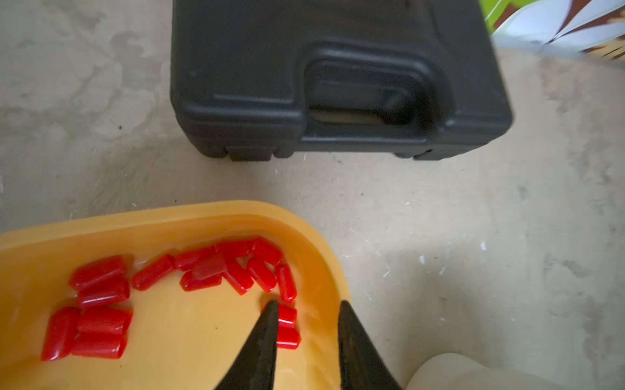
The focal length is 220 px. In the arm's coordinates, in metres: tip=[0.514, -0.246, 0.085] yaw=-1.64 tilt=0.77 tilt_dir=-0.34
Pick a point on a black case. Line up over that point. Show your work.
Black case: pixel (294, 75)
Where the gripper would land: (290, 294)
Error right in the image ≈ -0.010 m
Error up in the image ≈ 0.114 m
Image right, in the arm's axes = (cos(yaw), sin(yaw)) = (cos(-1.64), sin(-1.64)) = (-0.069, -0.998)
Image up, in the arm's axes = (-sin(yaw), cos(yaw)) = (0.998, -0.069)
Move = error right * image right + error up * image up = -0.010 * (-0.069, -0.998) + 0.114 * (0.998, -0.069) = (0.114, 0.002) m
Goal = tip + move = (0.514, -0.246) + (0.114, 0.002) = (0.628, -0.244) m
Length of the move = sqrt(0.114^2 + 0.002^2) = 0.114 m
Lined up already (within 0.02 m)? 0.114 >= 0.02, so no
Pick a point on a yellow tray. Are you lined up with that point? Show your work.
Yellow tray: pixel (189, 329)
Where the gripper would land: (290, 294)
Error right in the image ≈ -0.061 m
Error up in the image ≈ -0.017 m
Image right, in the arm's axes = (cos(yaw), sin(yaw)) = (cos(-1.64), sin(-1.64)) = (-0.069, -0.998)
Image up, in the arm's axes = (-sin(yaw), cos(yaw)) = (0.998, -0.069)
Move = error right * image right + error up * image up = -0.061 * (-0.069, -0.998) + (-0.017) * (0.998, -0.069) = (-0.013, 0.062) m
Goal = tip + move = (0.514, -0.246) + (-0.013, 0.062) = (0.501, -0.184) m
Length of the move = sqrt((-0.013)^2 + 0.062^2) = 0.063 m
Lined up (within 0.02 m)? 0.063 >= 0.02, so no
